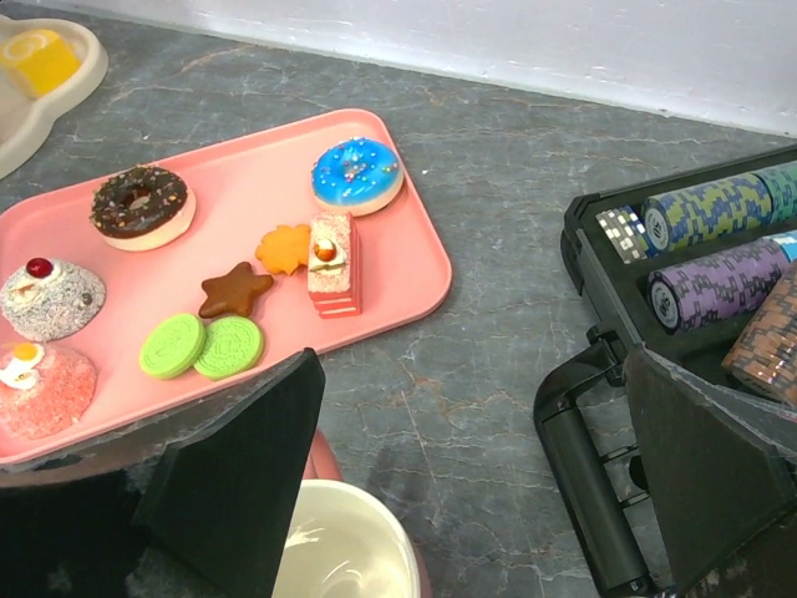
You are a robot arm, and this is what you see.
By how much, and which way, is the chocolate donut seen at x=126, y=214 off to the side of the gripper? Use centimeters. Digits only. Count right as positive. -24.5
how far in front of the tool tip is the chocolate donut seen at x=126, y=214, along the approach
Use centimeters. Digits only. 20.1
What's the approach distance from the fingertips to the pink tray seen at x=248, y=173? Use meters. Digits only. 0.272
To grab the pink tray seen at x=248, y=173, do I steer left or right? left
